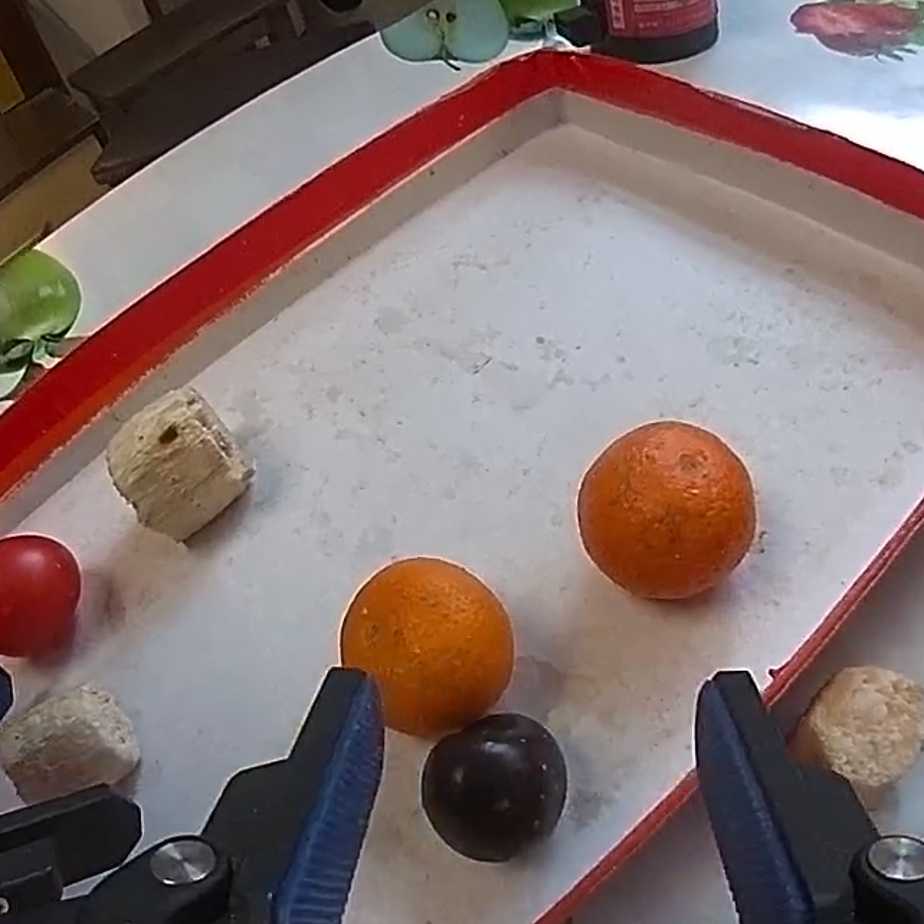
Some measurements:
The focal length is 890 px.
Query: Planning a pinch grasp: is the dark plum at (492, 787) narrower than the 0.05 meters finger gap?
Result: yes
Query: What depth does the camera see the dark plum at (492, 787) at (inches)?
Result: It's 5.7 inches away.
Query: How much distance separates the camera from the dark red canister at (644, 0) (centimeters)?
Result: The depth is 31.7 centimeters.
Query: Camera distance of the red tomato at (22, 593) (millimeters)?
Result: 188 millimeters from the camera.
